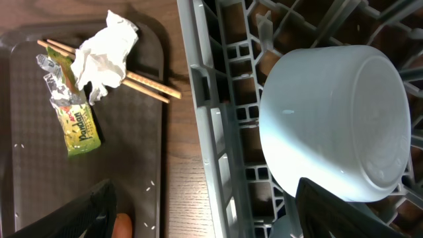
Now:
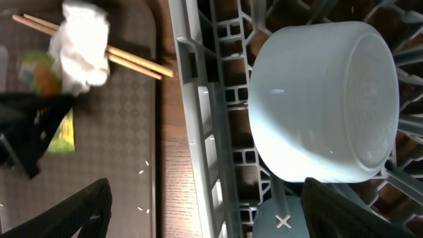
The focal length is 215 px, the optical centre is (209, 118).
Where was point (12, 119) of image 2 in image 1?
moved
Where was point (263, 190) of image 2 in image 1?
[277, 206]
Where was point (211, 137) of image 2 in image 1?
[225, 155]
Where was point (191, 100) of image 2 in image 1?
[204, 121]
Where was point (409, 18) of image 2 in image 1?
[415, 34]
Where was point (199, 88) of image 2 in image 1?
[212, 109]
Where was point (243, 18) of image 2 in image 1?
[252, 40]
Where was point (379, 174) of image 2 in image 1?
[396, 190]
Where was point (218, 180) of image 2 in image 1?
[232, 198]
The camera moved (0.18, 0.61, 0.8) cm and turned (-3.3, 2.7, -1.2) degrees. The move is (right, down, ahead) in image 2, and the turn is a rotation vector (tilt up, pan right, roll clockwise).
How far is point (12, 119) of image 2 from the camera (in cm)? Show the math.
In image 1: it moved, so can't triangulate
Estimated depth ≈ 19.9 cm
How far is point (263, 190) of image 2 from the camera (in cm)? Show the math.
In image 1: (277, 206)
Lens distortion: small
Without the rotation = (277, 206) rotated by (3.3, -2.7, 1.2) degrees = (263, 192)
Disparity in y = 192 − 190 = 2 px, too small to triangulate
Estimated depth ≈ 23.4 cm
